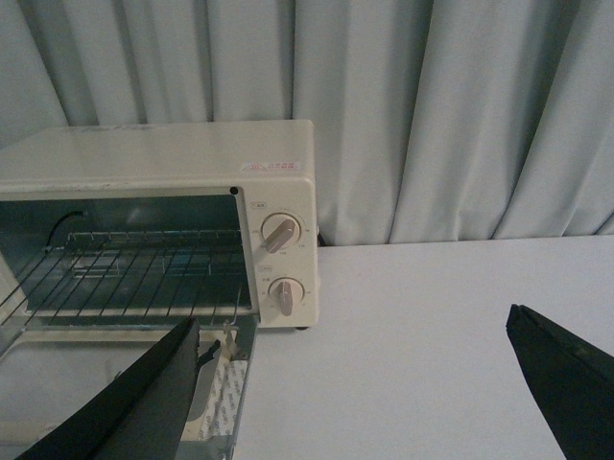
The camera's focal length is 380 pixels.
How do point (259, 189) and point (596, 27) compare, which is closer to the camera? point (259, 189)
How far does the camera sit from point (256, 343)? 43.6 cm
What's the range from the camera to point (407, 103)? 48.7 cm
